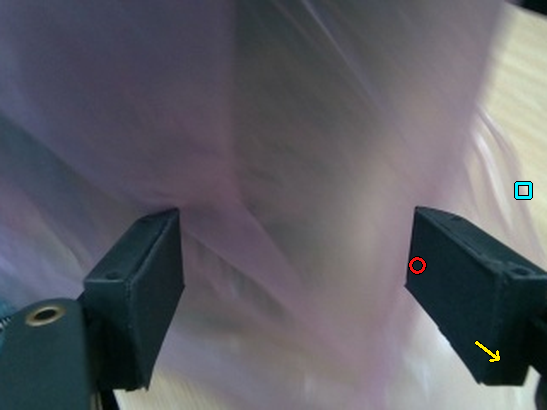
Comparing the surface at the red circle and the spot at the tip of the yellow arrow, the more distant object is the surface at the red circle.
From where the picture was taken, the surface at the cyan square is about 27.9 cm away.
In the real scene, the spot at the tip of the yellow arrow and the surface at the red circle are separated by 2.9 cm, point to point.
